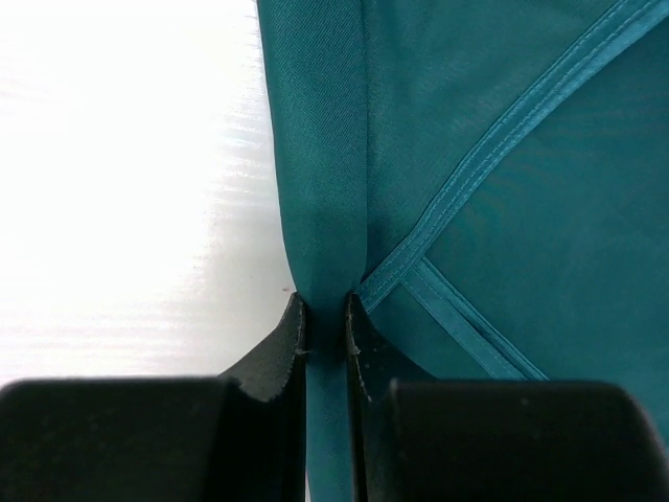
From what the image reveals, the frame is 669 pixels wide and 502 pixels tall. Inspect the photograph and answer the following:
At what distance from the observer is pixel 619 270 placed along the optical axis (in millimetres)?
171

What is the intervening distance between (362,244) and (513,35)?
8.8 centimetres

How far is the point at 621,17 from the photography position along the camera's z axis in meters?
0.141

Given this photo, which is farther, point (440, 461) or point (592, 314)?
point (592, 314)

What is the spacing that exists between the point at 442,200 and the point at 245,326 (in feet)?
0.282

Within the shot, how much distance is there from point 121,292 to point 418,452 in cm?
13.7

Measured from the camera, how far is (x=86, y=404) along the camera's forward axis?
0.104 feet

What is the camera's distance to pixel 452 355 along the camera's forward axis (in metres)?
0.163

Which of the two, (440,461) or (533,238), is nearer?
(440,461)

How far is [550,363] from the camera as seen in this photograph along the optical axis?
178 mm

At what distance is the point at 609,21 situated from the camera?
141 millimetres

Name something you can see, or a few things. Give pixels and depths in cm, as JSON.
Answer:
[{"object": "cloth", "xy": [324, 209], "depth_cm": 13.2}]

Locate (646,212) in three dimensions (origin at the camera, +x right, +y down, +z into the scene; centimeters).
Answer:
(12.9, -1.6, 16.6)

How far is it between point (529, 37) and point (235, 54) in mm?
99

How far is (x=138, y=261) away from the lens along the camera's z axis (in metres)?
0.141

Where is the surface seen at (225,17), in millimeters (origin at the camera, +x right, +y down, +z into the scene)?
(-34, -74, 127)

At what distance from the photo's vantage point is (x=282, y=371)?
7.9 centimetres
